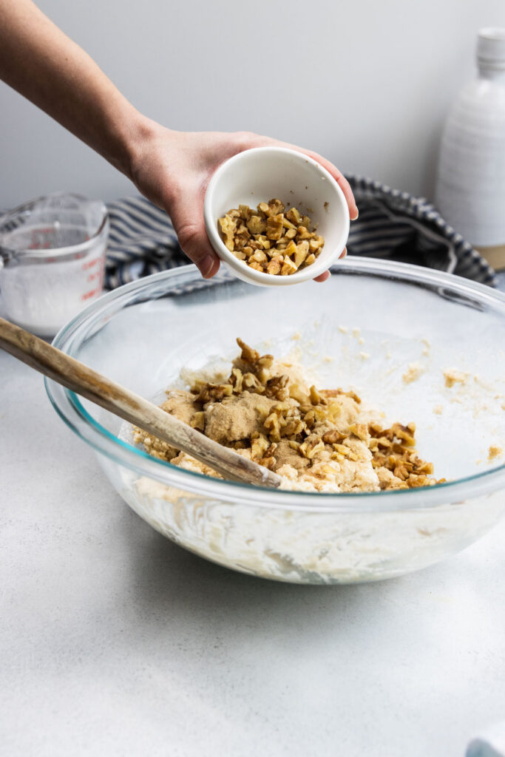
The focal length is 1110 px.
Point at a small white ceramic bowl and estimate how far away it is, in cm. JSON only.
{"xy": [285, 186], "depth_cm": 64.0}
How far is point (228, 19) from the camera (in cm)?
88.8
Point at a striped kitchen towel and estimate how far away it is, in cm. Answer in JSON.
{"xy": [369, 237], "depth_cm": 92.8}
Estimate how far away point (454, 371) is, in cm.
68.9
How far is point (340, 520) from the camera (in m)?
0.519
